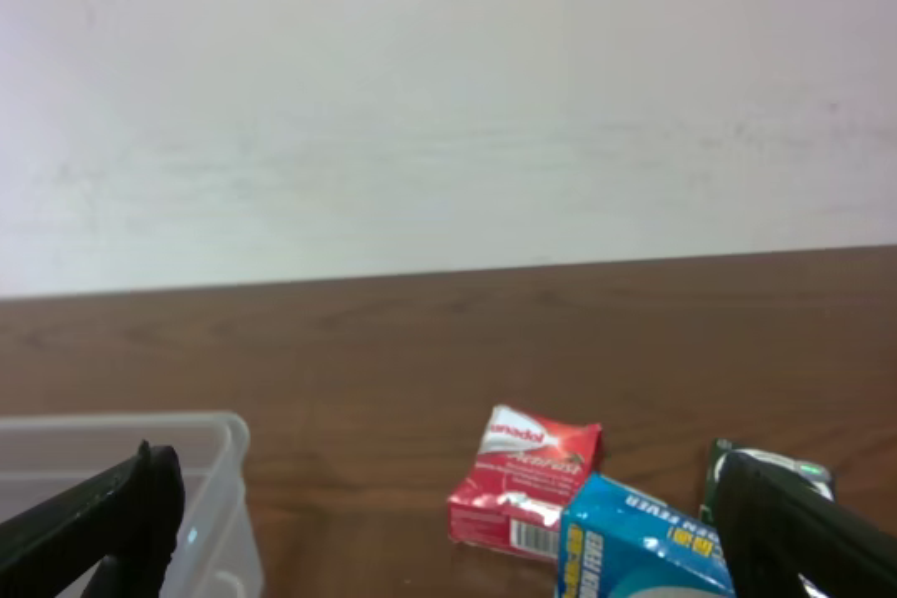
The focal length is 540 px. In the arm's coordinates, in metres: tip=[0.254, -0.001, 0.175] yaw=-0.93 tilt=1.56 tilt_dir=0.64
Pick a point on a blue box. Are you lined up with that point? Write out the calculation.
Blue box: at (638, 540)
Where the gripper would land, going straight down: below the picture
Gap right in the picture ~ 0.053 m
Gap up in the picture ~ 0.055 m
Picture right, in the arm's axes = (cos(yaw), sin(yaw)) = (cos(-0.93), sin(-0.93)) = (0.598, -0.802)
Picture up, in the arm's axes = (-sin(yaw), cos(yaw)) = (0.802, 0.598)
Move = gap right * picture right + gap up * picture up = 0.053 * (0.598, -0.802) + 0.055 * (0.802, 0.598) = (0.076, -0.010) m
New position = tip + move = (0.254, -0.001) + (0.076, -0.010) = (0.330, -0.011) m
Length of the move = sqrt(0.076**2 + (-0.010)**2) = 0.077 m
Lined up (within 0.02 m)? 0.077 >= 0.02, so no
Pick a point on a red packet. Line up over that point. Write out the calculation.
Red packet: at (525, 476)
Where the gripper would land, going straight down: below the picture
Gap right in the picture ~ 0.024 m
Gap up in the picture ~ 0.153 m
Picture right, in the arm's axes = (cos(yaw), sin(yaw)) = (cos(-0.93), sin(-0.93)) = (0.598, -0.802)
Picture up, in the arm's axes = (-sin(yaw), cos(yaw)) = (0.802, 0.598)
Move = gap right * picture right + gap up * picture up = 0.024 * (0.598, -0.802) + 0.153 * (0.802, 0.598) = (0.137, 0.072) m
New position = tip + move = (0.254, -0.001) + (0.137, 0.072) = (0.391, 0.071) m
Length of the move = sqrt(0.137**2 + 0.072**2) = 0.155 m
Already lined up (within 0.02 m)? 0.155 >= 0.02, so no
